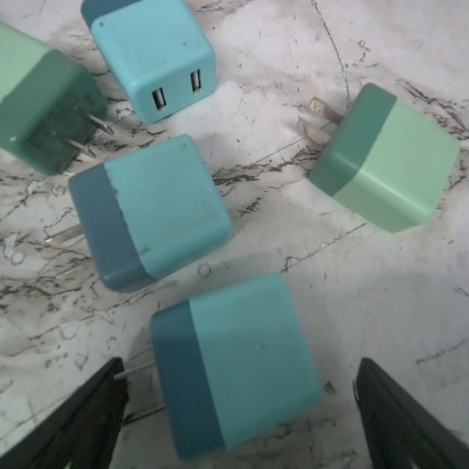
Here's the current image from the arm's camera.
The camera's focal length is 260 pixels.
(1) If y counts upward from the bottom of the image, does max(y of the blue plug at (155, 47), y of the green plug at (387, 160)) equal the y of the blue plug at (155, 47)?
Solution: yes
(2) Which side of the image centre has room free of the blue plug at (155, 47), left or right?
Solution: right
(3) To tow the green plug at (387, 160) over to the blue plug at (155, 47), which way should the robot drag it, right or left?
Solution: left
